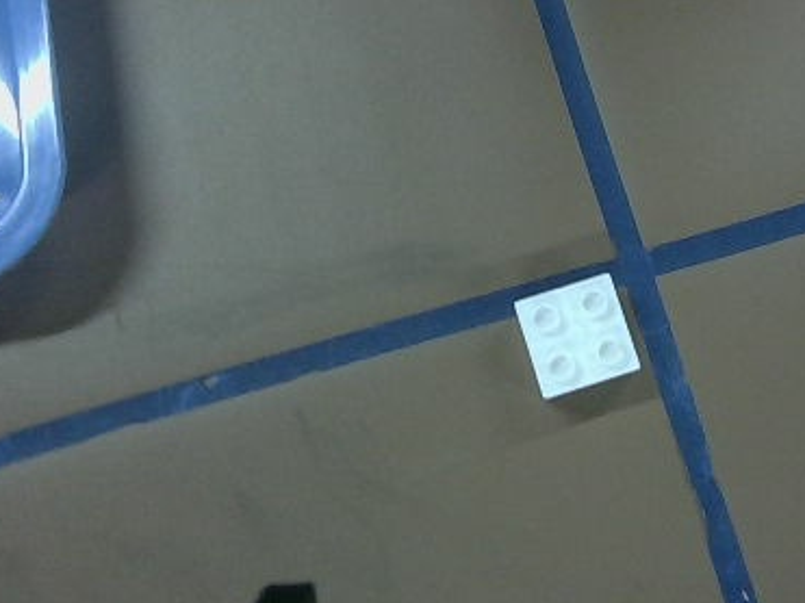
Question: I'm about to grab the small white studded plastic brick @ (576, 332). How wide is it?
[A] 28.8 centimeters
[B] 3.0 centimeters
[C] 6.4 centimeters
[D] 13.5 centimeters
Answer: B

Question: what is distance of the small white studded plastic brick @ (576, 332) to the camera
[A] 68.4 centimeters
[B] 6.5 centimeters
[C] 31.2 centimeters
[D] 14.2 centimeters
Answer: C

